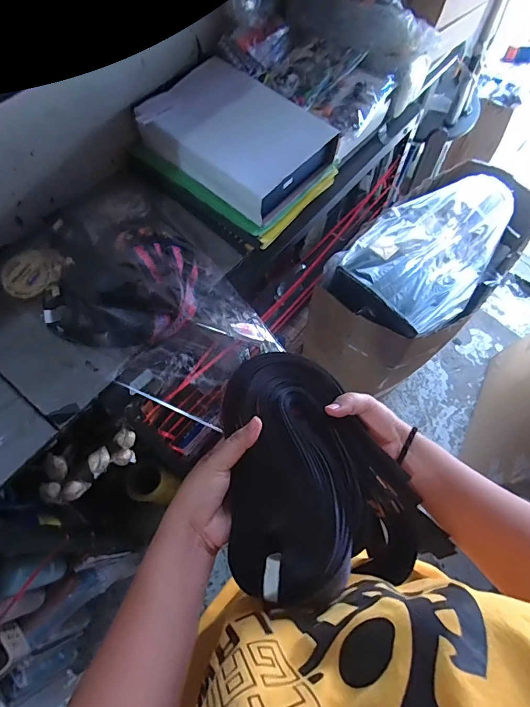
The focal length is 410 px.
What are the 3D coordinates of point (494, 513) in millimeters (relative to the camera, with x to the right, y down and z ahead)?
(218, 152, 385)

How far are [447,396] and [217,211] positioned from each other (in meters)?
1.097

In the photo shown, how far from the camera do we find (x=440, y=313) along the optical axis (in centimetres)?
83.1

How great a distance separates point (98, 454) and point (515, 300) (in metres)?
1.570

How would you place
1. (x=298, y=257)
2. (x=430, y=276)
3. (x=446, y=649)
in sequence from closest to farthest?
(x=446, y=649), (x=430, y=276), (x=298, y=257)

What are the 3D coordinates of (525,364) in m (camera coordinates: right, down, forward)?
(0.799, 0.033, 1.243)

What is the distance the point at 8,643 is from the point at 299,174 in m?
0.954

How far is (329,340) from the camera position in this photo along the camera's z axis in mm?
1018

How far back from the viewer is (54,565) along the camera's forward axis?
78.2cm

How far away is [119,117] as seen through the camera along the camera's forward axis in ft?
2.332

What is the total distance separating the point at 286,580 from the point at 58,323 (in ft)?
1.564

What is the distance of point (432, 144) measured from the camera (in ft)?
3.934

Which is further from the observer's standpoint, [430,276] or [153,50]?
[430,276]

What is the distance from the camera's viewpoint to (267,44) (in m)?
0.779

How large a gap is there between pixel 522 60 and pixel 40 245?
6.852 feet

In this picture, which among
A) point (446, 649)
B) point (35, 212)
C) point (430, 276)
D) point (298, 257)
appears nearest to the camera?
point (446, 649)

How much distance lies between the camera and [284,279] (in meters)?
1.016

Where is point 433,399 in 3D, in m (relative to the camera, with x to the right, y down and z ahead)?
(0.589, 0.162, 1.418)

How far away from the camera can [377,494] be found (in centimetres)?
39.4

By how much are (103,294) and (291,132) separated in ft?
1.382

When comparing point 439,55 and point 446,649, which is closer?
point 446,649

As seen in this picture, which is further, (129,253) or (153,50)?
(153,50)

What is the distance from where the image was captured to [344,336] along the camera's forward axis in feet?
3.158
